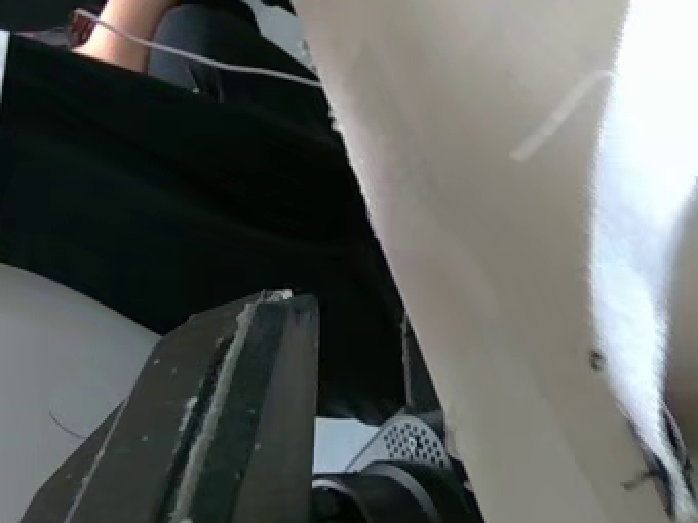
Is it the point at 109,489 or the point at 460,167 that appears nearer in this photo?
the point at 109,489

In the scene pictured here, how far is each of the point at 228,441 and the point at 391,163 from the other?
0.150 meters

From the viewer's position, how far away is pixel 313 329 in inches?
3.97

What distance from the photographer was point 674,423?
0.118 meters

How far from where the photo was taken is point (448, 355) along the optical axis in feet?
0.573

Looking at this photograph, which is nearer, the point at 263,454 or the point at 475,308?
the point at 263,454

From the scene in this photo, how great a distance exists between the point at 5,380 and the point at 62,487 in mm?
138

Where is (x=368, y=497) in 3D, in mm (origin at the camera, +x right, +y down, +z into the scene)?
(7, 79, 271)

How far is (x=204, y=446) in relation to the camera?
6.7cm

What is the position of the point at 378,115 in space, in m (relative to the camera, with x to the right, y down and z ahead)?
(0.008, -0.040, 0.221)

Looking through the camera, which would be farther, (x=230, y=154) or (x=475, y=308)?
(x=230, y=154)

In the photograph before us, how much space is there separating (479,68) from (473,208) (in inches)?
1.36

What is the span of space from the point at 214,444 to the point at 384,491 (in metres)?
0.218

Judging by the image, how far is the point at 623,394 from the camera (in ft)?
0.421

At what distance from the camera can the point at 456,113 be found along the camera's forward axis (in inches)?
7.46

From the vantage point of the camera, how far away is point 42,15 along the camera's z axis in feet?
0.934

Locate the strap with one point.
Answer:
[651, 234]

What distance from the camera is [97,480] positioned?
6.6 centimetres
